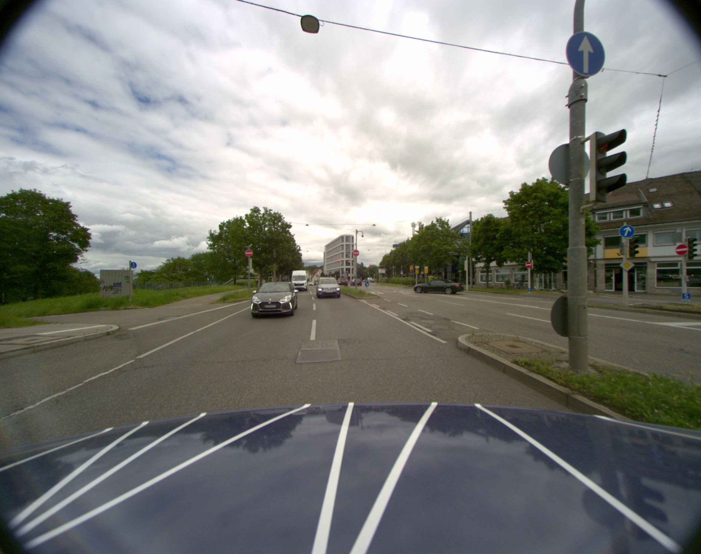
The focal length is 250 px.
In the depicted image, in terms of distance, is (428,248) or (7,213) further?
(428,248)

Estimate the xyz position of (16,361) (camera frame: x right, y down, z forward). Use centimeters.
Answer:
(-687, 168, 503)

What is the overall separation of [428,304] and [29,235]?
42.2m

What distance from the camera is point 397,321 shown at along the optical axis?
9.97m

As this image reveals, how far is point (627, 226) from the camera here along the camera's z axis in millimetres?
24592

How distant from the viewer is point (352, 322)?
367 inches

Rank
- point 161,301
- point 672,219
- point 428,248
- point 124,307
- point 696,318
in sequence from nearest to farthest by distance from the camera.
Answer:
point 696,318 → point 124,307 → point 161,301 → point 672,219 → point 428,248

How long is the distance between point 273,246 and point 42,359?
782 inches

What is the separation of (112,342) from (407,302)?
15.0 metres

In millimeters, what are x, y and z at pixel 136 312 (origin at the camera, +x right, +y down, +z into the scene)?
(-12144, 1821, 13878)

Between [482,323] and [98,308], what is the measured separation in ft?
67.8

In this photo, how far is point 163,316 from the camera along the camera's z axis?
38.7ft

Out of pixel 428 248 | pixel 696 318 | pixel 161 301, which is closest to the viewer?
pixel 696 318

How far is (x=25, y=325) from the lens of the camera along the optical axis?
8397mm

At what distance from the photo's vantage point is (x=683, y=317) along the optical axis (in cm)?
1124

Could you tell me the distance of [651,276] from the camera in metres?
23.8

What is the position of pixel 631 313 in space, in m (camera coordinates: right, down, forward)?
(12.88, 1.58, 11.35)

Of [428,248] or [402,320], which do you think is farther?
[428,248]

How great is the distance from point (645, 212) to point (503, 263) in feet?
41.6

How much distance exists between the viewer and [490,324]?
914 cm

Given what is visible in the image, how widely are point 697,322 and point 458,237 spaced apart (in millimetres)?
40162

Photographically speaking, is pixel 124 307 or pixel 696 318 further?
pixel 124 307

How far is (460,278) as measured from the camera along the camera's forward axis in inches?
2181
